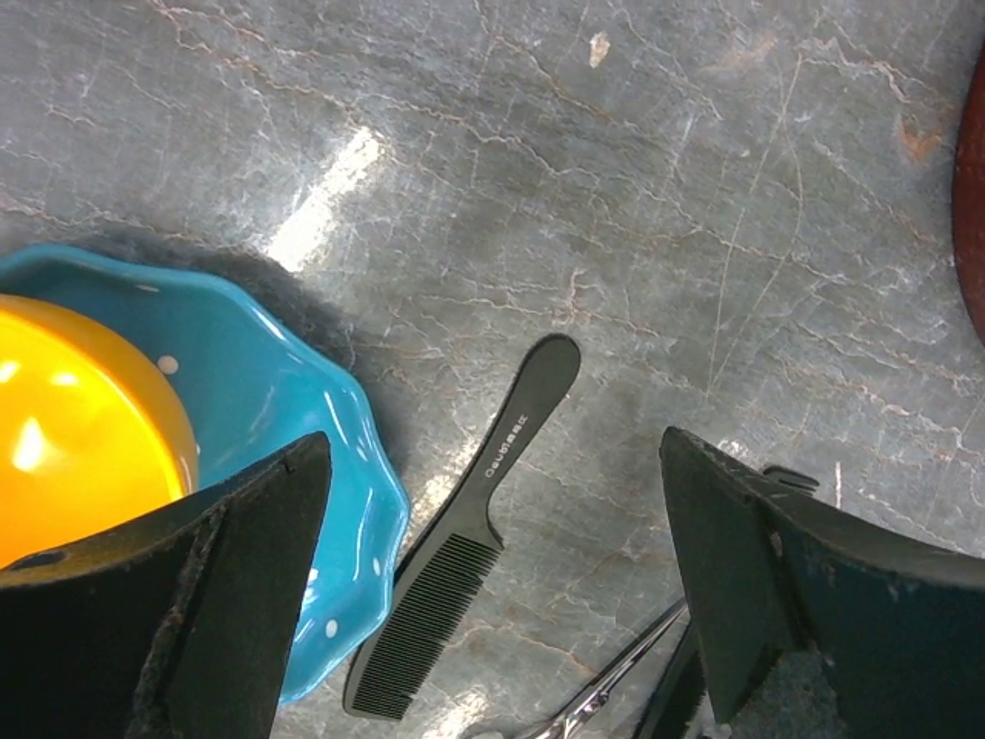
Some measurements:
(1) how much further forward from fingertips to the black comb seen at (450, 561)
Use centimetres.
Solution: 2.2 centimetres
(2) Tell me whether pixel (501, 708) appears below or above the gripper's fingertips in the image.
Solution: below
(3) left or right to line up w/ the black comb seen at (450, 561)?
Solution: left
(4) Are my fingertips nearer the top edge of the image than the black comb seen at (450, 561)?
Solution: yes
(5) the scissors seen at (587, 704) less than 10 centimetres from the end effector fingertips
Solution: no
